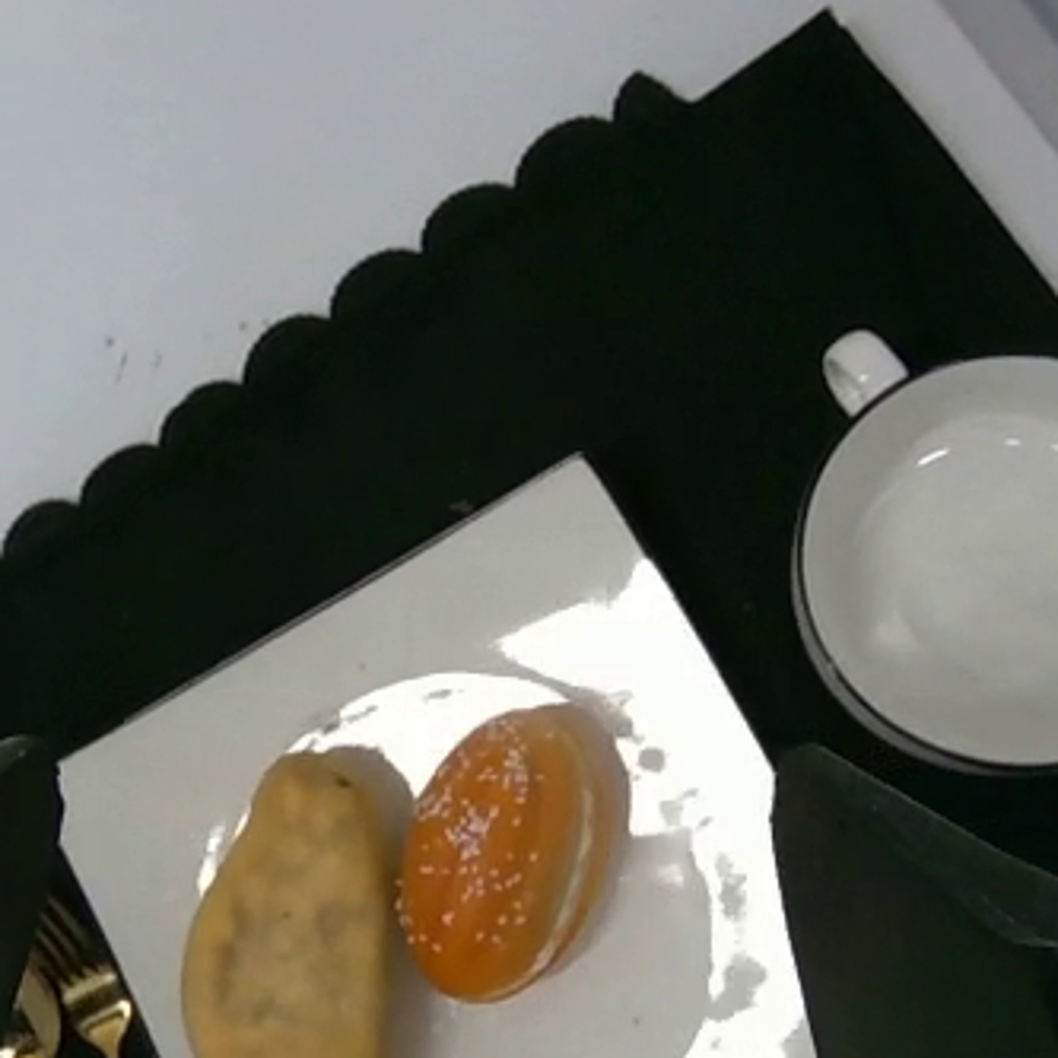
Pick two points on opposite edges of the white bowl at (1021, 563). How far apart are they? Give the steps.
Physical size: about 10.6 cm
Opposite edges: (1021, 357), (1021, 770)
Apparent size = 770 - 357 = 413 px
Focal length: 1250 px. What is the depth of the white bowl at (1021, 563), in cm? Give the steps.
Distance = focal length * physical size / apparent size = 1250 * 10.6 / 413 = 32.1 cm
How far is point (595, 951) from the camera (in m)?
0.37
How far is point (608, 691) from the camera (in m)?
0.37
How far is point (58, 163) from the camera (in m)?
0.47
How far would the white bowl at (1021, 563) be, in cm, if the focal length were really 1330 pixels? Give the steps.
Distance = focal length * physical size / apparent size = 1330 * 10.6 / 413 = 34.1 cm
